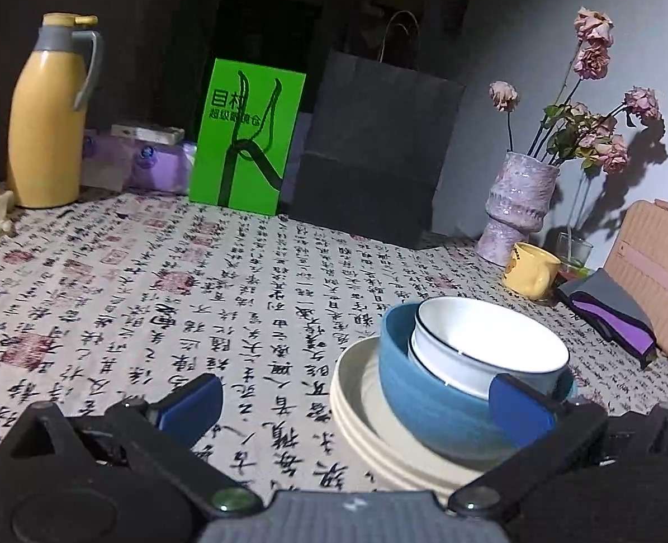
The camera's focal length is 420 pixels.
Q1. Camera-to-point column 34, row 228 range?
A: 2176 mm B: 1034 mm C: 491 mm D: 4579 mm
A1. C

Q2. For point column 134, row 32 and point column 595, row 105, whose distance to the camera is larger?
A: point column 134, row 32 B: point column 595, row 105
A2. A

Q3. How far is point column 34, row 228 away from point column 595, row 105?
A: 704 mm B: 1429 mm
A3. B

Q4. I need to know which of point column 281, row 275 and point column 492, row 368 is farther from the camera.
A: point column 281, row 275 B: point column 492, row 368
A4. A

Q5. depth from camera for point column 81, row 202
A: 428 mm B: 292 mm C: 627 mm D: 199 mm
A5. C

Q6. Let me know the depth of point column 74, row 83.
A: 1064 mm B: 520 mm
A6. B

